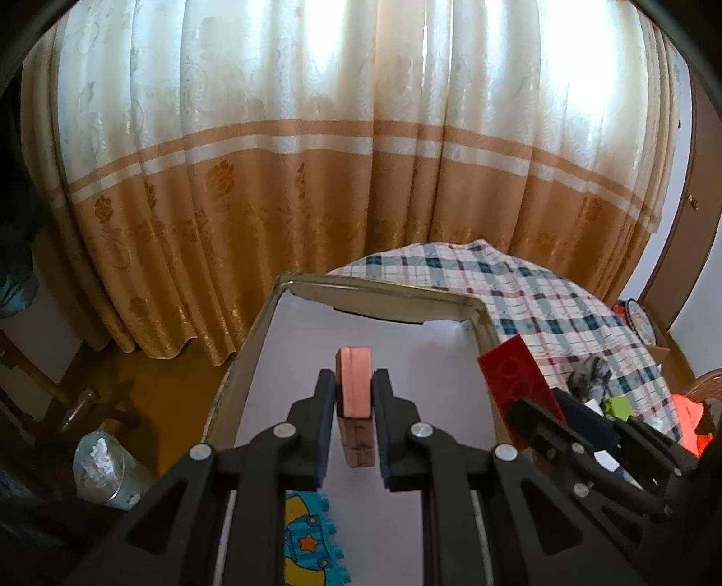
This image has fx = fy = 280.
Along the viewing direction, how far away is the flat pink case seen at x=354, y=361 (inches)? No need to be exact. Approximately 5 in.
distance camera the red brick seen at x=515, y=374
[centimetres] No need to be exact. Approximately 13 cm.
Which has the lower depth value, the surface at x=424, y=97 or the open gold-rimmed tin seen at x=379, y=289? The open gold-rimmed tin seen at x=379, y=289.
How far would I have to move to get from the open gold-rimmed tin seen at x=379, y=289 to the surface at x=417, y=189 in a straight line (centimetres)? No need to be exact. Approximately 34 cm.
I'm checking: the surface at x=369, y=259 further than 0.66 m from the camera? Nope.
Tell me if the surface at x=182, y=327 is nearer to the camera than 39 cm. Nope.
